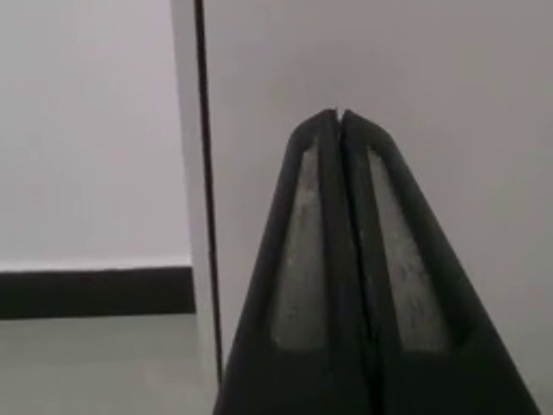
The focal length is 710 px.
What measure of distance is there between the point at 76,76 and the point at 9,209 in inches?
6.38

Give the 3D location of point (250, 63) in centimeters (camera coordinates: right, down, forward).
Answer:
(-1.0, -5.3, 26.1)

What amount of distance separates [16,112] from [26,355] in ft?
0.85

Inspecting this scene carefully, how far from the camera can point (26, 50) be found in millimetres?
544

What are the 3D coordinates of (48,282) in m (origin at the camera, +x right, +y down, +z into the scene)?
(-0.224, 0.073, 0.703)

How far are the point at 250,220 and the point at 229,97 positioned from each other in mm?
63

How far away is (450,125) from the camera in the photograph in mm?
289

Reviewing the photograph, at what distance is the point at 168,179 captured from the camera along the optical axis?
638 millimetres

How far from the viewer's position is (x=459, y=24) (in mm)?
258

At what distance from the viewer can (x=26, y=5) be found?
1.703ft

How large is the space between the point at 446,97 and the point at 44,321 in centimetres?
57.2

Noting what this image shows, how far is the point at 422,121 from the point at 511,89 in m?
0.04

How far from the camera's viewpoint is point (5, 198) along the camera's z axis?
0.64m

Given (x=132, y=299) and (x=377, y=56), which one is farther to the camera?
(x=132, y=299)

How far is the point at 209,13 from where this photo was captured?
0.804ft

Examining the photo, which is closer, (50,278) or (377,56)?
(377,56)

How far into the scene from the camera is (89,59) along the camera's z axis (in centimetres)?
55.2

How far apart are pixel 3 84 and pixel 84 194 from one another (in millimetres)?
126

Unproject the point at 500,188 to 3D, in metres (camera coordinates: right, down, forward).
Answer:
(0.099, -0.009, 0.315)

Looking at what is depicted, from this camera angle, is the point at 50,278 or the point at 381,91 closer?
the point at 381,91

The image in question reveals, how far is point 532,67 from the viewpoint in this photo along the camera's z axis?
0.897ft
